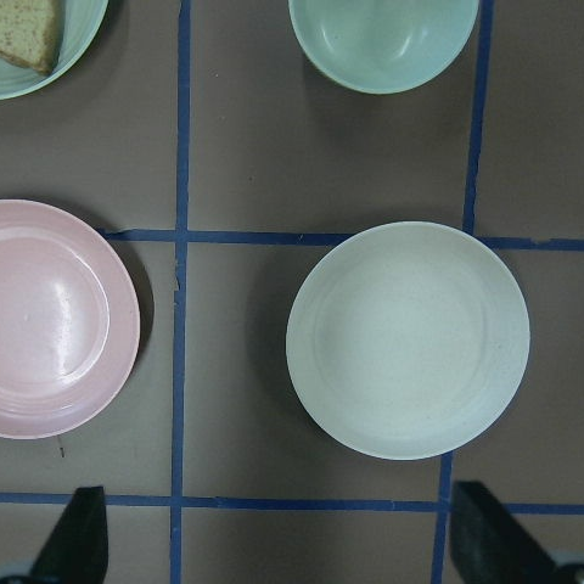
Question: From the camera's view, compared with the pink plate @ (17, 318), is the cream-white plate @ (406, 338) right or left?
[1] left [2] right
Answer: 2

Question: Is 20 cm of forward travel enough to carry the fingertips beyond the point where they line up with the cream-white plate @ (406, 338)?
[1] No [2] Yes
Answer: 1

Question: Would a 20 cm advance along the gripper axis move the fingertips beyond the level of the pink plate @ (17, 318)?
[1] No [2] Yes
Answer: 1

